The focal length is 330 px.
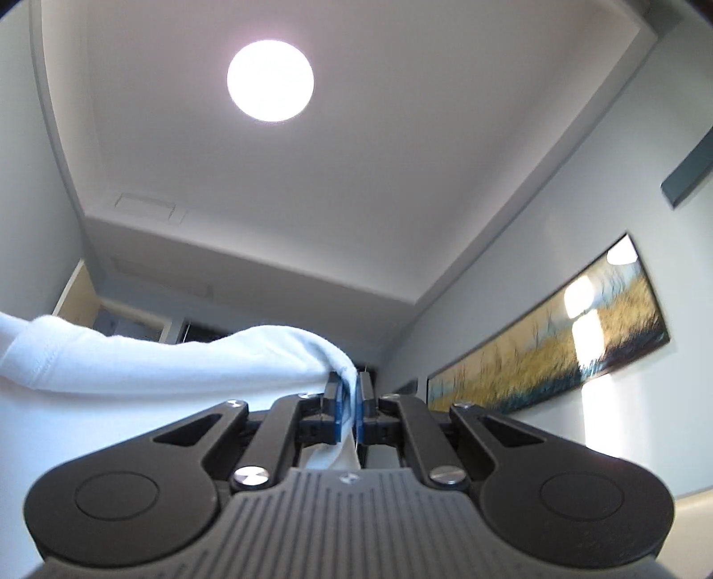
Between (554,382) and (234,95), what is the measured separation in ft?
6.380

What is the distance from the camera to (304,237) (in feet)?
7.327

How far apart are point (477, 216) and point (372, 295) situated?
3.087 feet

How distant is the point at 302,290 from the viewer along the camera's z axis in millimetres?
2414

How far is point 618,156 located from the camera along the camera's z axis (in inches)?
35.87

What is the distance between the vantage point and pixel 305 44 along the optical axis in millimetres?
1180

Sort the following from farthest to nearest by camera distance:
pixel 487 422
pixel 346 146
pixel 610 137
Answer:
pixel 346 146
pixel 610 137
pixel 487 422

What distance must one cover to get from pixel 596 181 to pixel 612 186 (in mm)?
95

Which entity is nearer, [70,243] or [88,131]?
[88,131]

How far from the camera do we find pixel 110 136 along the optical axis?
1.565 meters

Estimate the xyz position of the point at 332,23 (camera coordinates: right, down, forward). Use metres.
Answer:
(-0.085, -1.210, 1.085)

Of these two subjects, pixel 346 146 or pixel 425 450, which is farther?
pixel 346 146

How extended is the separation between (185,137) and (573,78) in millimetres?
2076

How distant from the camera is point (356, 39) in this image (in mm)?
1149

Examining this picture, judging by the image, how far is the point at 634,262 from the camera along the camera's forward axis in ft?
2.707

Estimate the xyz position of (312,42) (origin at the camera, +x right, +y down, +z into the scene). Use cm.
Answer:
(-17.8, -116.5, 116.8)

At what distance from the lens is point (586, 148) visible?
1.096m

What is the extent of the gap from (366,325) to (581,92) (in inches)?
90.08

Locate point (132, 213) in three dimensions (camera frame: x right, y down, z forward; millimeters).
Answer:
(-1569, -623, 1961)

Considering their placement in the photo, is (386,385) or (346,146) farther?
(386,385)

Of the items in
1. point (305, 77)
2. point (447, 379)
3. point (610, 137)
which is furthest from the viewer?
point (447, 379)

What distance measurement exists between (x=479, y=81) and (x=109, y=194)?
2532mm

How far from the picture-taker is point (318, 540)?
4.1 cm
